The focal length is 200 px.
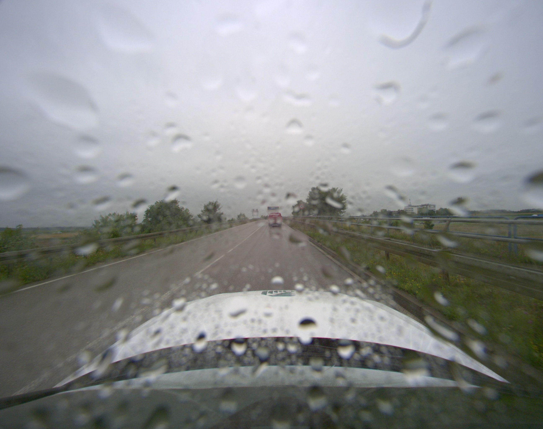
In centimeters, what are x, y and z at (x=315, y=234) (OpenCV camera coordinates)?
(246, 126, 1234)

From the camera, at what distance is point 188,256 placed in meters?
7.90

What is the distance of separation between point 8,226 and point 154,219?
10150 millimetres

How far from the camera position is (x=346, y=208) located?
3172 centimetres

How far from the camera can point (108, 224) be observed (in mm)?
15538

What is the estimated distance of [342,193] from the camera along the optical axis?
32025 millimetres

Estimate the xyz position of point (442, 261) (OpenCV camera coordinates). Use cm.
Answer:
(289, 82, 351)

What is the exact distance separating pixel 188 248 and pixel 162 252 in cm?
145

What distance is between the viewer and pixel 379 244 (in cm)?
561

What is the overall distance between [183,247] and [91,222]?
11.1 m

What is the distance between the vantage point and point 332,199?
31.7m

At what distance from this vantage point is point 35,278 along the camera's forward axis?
5394mm

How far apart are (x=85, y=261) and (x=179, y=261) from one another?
10.4 ft

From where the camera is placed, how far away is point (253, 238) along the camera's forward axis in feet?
45.1

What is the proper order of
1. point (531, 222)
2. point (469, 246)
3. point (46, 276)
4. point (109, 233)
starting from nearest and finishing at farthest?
1. point (531, 222)
2. point (46, 276)
3. point (469, 246)
4. point (109, 233)

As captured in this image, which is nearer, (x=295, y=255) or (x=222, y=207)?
(x=295, y=255)

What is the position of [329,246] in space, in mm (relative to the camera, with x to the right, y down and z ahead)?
(2369, 1424, 8956)

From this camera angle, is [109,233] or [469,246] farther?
[109,233]

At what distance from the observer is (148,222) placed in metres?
21.0

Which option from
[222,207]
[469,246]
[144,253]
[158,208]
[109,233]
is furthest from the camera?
[222,207]

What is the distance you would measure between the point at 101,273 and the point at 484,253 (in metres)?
11.4

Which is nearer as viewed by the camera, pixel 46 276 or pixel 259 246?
pixel 46 276

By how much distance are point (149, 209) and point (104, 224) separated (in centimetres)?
426
